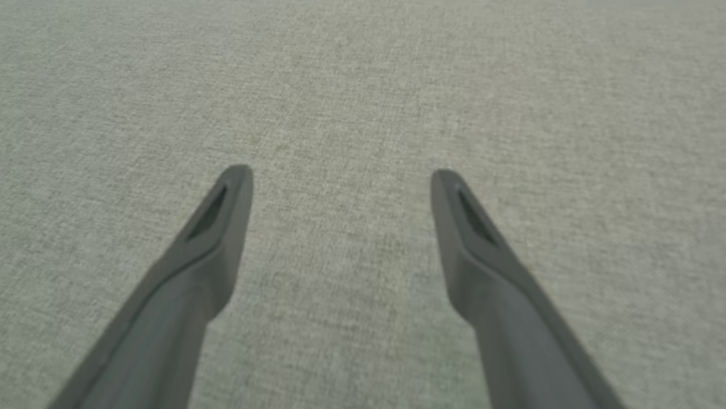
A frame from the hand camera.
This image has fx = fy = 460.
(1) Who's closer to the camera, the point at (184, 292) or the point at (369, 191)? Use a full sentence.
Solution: Between the point at (369, 191) and the point at (184, 292), the nearer to the camera turns out to be the point at (184, 292).
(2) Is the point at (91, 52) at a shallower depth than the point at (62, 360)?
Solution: No.
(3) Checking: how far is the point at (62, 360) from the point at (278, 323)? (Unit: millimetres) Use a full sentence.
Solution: The segment joining the point at (62, 360) and the point at (278, 323) has a length of 59mm.
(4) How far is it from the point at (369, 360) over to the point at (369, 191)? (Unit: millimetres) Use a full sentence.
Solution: A string stretched from the point at (369, 360) to the point at (369, 191) would measure 54mm.
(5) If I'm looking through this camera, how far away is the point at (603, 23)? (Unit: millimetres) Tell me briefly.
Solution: The point at (603, 23) appears at a camera distance of 217mm.
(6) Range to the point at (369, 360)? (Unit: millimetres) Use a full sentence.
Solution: Seen from the camera, the point at (369, 360) lies at a depth of 118mm.
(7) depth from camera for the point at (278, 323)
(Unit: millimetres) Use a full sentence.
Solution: The photo places the point at (278, 323) at a depth of 125mm.
